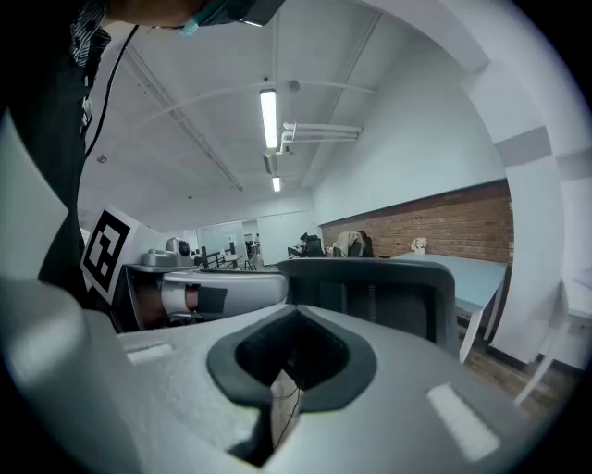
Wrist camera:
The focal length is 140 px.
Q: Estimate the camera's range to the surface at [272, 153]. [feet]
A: Roughly 8.4 ft.
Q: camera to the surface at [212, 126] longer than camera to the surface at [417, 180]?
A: yes
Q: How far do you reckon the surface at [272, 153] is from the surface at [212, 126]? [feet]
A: That's roughly 4.4 ft.
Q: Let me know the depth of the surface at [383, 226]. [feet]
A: The surface at [383, 226] sits about 7.3 ft away.
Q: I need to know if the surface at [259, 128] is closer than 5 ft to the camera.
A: no
